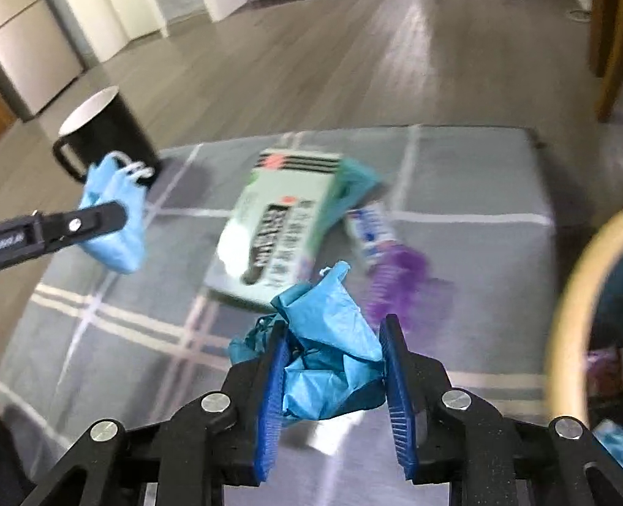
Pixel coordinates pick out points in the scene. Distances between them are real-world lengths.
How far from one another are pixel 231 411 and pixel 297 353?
45mm

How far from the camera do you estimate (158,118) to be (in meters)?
1.136

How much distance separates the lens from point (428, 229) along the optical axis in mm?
258

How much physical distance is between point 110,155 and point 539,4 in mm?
1448

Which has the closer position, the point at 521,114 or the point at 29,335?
the point at 29,335

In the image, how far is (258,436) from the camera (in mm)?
73

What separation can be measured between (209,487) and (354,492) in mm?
150

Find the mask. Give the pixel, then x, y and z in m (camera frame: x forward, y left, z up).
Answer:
(119, 246), at (0.220, 0.124, 0.003)

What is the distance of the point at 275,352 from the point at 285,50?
1.272 metres

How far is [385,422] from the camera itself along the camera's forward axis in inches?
7.48

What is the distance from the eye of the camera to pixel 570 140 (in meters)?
0.564

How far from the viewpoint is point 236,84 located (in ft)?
3.576

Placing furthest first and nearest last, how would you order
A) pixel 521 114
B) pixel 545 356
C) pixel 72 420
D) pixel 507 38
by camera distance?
pixel 507 38 > pixel 521 114 > pixel 72 420 > pixel 545 356

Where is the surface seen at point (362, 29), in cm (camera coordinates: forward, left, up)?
(109.6, -16.0, 74.9)

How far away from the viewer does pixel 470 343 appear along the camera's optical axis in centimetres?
20.0

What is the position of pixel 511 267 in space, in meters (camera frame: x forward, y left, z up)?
(0.218, -0.128, -0.010)

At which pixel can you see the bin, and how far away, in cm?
(570,323), 15.5 cm

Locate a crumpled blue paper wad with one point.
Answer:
(325, 354)

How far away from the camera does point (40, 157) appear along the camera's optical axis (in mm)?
1483

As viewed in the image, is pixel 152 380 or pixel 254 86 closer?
pixel 152 380
